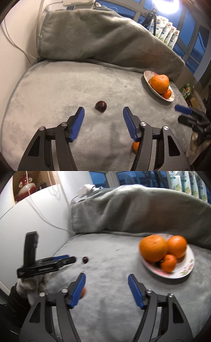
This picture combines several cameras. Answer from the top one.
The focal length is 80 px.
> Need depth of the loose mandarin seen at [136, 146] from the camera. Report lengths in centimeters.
approx. 11 centimeters
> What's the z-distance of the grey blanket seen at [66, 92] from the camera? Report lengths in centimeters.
approx. 17 centimeters
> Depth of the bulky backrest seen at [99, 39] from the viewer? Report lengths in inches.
approx. 9 inches
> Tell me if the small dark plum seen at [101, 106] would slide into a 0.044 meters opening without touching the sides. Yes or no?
yes
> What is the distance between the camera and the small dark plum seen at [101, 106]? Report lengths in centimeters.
approx. 16 centimeters
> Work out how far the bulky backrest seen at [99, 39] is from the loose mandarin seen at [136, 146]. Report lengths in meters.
approx. 0.30 meters
